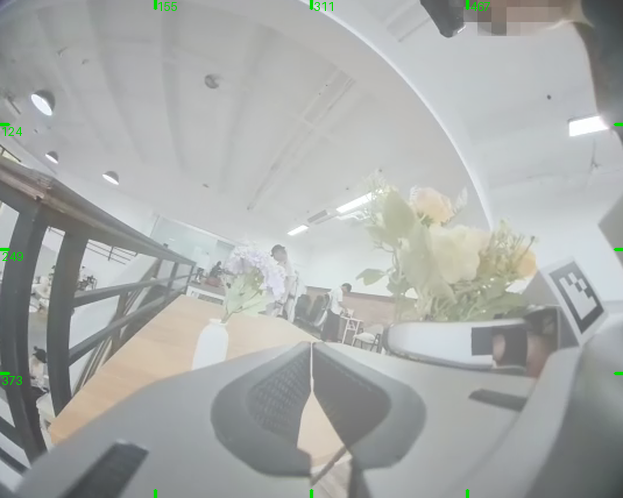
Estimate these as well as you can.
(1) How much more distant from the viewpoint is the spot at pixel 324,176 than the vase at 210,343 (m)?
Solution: about 3.29 m
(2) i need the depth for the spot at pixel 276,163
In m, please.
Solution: about 3.58 m
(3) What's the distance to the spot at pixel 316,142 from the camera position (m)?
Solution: about 2.77 m
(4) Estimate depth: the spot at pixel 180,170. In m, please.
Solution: about 4.35 m
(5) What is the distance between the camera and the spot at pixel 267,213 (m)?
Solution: about 5.93 m
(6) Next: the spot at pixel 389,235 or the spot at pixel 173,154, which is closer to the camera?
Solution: the spot at pixel 389,235
